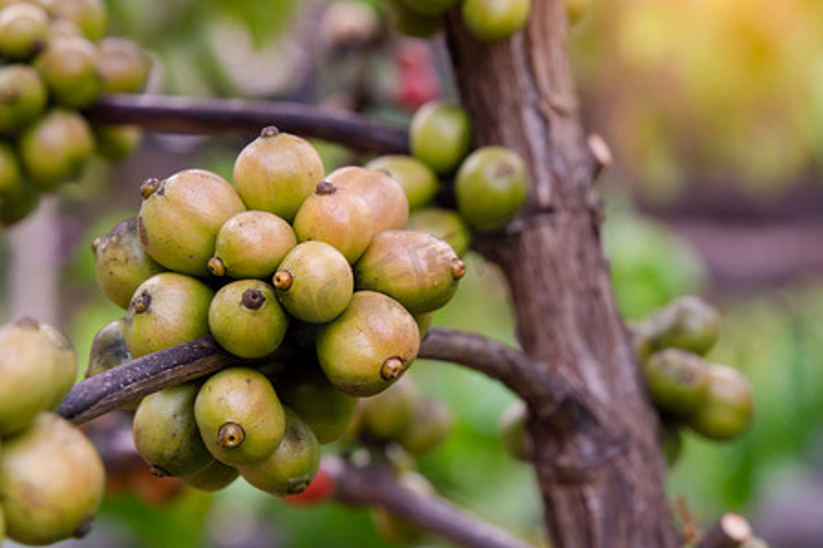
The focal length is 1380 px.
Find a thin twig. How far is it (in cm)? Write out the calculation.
Position in the image: (216, 358)
Endpoints: (74, 388), (560, 380)
Apparent size = √((560 - 74)² + (388 - 380)²) = 486 px
Physical size ≈ 6.6 cm
Distance from the camera = focal length × physical size / apparent size = 1380 × 6.6 / 486 = 18.7 cm
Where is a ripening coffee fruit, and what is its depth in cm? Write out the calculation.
Position in the image: (410, 269)
Endpoints: (361, 258), (458, 280)
Apparent size = √((458 - 361)² + (280 - 258)²) = 99 px
Physical size ≈ 1.4 cm
Distance from the camera = focal length × physical size / apparent size = 1380 × 1.4 / 99 = 19.5 cm
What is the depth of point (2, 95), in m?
0.265
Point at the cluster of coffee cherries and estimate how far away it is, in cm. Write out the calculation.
Position in the image: (269, 307)
Endpoints: (145, 457), (383, 172)
Apparent size = √((383 - 145)² + (457 - 172)²) = 371 px
Physical size ≈ 5.2 cm
Distance from the camera = focal length × physical size / apparent size = 1380 × 5.2 / 371 = 19.3 cm
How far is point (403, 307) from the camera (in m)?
0.192
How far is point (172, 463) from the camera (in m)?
0.192
